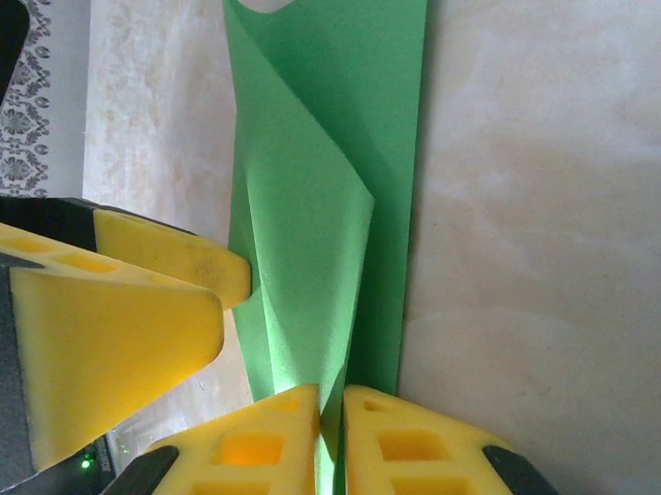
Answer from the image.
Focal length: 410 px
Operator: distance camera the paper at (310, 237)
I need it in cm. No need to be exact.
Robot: 10 centimetres
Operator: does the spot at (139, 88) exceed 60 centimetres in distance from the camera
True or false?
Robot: False
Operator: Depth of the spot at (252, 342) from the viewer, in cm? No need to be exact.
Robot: 14 centimetres
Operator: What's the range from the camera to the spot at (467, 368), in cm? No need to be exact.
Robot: 8 centimetres
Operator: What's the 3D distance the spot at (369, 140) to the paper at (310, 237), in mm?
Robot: 28 millimetres
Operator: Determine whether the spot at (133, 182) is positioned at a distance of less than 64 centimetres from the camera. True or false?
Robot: True
